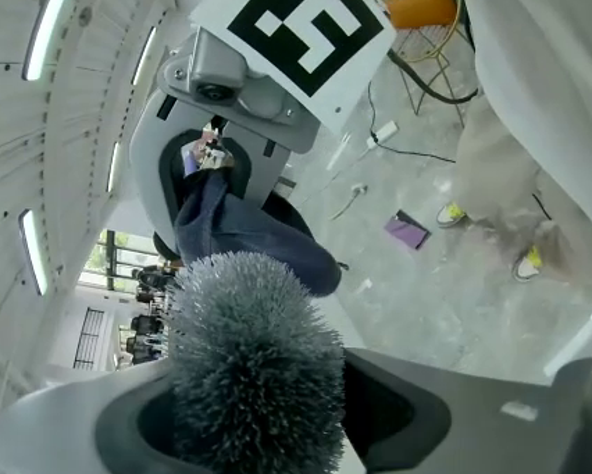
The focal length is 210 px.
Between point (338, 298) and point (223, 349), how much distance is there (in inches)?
59.55

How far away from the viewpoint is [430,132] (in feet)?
3.69

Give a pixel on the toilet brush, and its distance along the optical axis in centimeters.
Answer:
(253, 339), 6.9 centimeters

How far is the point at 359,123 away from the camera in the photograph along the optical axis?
162.8cm

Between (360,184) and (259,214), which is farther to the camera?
(360,184)

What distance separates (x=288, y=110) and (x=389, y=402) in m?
0.15

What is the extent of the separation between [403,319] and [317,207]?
3.786 ft

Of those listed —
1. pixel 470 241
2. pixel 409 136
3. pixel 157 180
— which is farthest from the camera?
pixel 409 136

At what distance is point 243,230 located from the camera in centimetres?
13.8

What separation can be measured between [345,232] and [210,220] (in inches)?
58.66

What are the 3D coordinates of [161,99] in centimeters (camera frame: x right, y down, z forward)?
(-7.0, -7.5, 8.9)

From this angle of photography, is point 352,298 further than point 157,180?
Yes

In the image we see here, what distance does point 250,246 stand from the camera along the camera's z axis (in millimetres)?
142

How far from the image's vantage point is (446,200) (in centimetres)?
101.1

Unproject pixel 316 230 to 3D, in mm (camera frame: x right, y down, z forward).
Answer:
(176, -61, 1824)

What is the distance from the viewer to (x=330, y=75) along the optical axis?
0.09 m

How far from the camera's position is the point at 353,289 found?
1.39 meters

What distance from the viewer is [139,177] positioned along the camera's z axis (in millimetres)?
106
